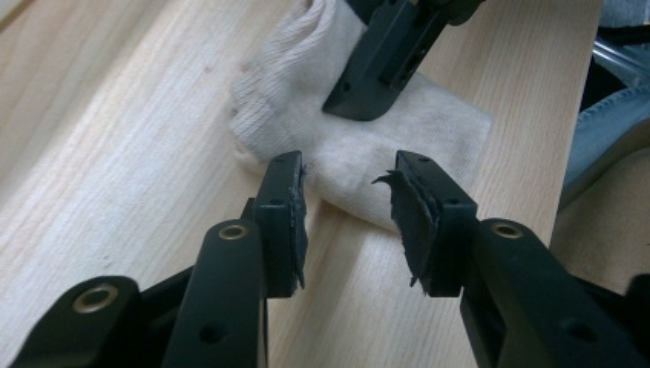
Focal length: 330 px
Please report the distance between the lens and the point at (91, 239). The camera is 11.5cm from the point at (91, 239).
how far the point at (69, 229) from the point at (617, 201) About 25.9cm.
Find the distance between the point at (620, 233) and the point at (543, 25). They're about 11.6cm apart.
which one is more distant the point at (617, 201) or the point at (198, 198) The point at (617, 201).
Is the point at (69, 229) more distant from the camera than 30cm? (yes/no) no
how far away is the point at (543, 25) from the camera in this shot Estimated at 16.9cm.
